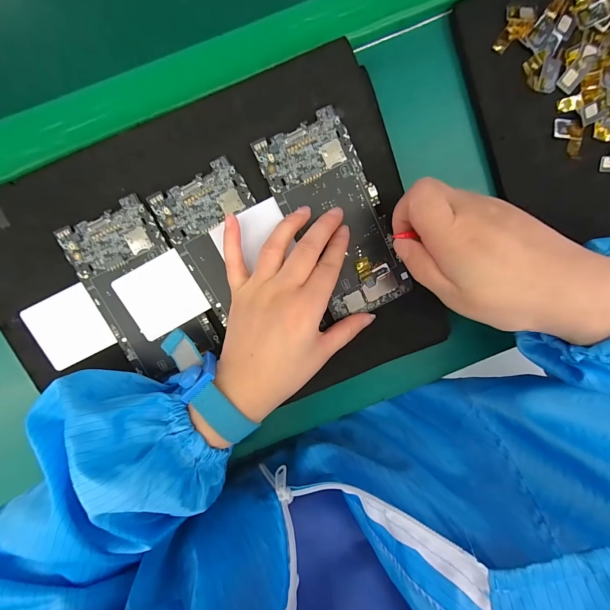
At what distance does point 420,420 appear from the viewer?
0.917 feet

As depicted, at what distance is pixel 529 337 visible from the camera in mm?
215

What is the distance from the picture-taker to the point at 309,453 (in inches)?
9.96

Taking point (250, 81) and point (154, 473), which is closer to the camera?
point (154, 473)

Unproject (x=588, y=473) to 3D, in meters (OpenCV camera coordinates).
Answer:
(0.183, 0.109, 0.194)

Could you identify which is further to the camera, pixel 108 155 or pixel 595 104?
pixel 595 104

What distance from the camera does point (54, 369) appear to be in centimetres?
24.2

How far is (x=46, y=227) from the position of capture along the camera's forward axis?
226 mm

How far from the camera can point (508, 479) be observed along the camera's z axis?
8.72 inches

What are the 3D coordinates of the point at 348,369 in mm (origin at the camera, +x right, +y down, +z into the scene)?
(38, 56, 261)

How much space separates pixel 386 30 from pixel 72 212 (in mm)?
289

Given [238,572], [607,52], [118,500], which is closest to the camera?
[118,500]

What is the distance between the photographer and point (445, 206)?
17.9cm

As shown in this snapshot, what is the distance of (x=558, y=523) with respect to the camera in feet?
0.62

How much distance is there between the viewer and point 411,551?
157 mm

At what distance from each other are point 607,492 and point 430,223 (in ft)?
0.65

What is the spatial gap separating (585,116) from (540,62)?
2.34 inches

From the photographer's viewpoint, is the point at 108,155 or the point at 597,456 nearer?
the point at 597,456

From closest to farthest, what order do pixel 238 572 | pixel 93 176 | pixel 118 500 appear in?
pixel 118 500 < pixel 238 572 < pixel 93 176

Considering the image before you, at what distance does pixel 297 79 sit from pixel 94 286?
0.22 m

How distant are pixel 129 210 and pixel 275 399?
0.18 meters

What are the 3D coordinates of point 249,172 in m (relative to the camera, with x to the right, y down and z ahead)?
(-0.043, -0.103, 0.232)

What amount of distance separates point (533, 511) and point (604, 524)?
1.36 inches
